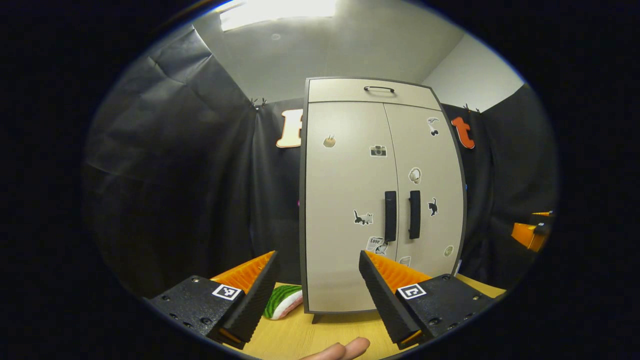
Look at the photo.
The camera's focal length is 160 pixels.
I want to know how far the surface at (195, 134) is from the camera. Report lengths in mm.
452 mm.
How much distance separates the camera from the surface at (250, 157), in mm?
883 mm.
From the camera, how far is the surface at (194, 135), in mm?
448 mm.
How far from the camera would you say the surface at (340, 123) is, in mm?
446 mm.
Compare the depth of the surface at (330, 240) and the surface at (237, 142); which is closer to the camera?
The surface at (330, 240).
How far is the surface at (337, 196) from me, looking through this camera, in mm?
414 mm.
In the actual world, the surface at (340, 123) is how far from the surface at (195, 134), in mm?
539 mm.
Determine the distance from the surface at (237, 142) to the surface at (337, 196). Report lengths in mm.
675 mm.
